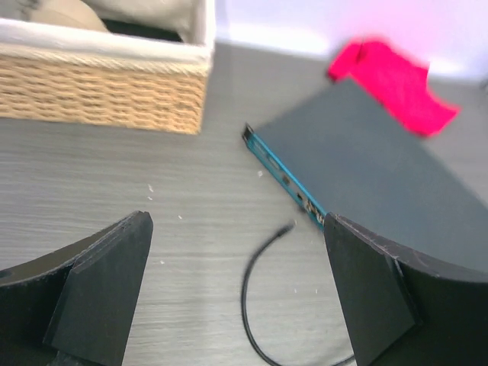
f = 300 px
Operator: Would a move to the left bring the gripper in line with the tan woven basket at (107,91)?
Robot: yes
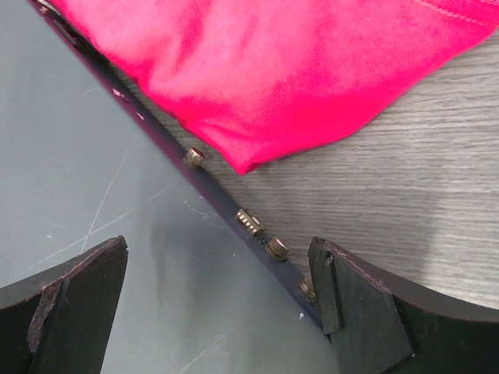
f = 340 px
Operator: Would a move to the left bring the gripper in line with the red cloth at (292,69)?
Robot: no
